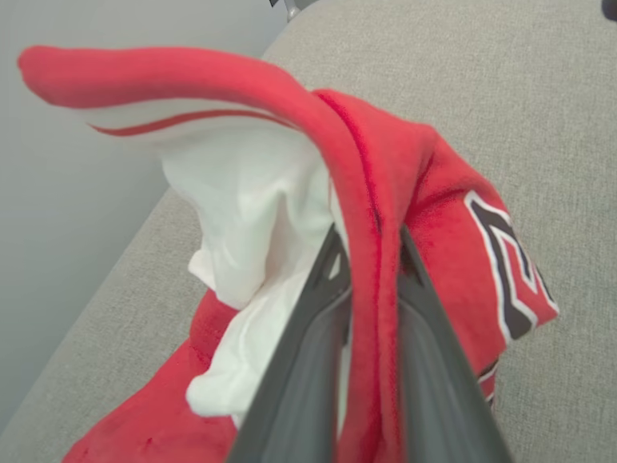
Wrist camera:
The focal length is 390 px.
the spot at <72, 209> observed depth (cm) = 49.1
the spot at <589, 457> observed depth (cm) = 17.9
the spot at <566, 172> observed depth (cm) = 25.7
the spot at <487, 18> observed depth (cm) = 37.4
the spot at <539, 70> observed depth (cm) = 31.4
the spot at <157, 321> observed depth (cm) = 28.7
